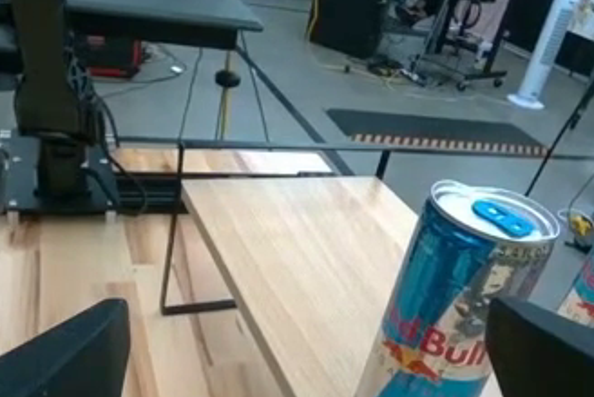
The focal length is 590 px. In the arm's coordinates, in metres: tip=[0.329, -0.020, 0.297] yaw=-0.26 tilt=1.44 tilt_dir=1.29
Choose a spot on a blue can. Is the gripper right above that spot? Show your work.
Blue can: at (455, 332)
Spot straight below the gripper: below the picture
Gap right in the picture ≈ 0.082 m
Gap up in the picture ≈ 0.101 m
Picture right, in the arm's axes = (cos(yaw), sin(yaw)) = (cos(-0.26), sin(-0.26)) = (0.966, -0.257)
Picture up, in the arm's axes = (-sin(yaw), cos(yaw)) = (0.257, 0.966)
Move = gap right × picture right + gap up × picture up = 0.082 × (0.966, -0.257) + 0.101 × (0.257, 0.966) = (0.105, 0.076) m
New position = tip + move = (0.329, -0.020) + (0.105, 0.076) = (0.434, 0.056) m
Distance to move = √(0.105² + 0.076²) = 0.130 m
Lined up (within 0.02 m)? 0.130 ≥ 0.02, so no
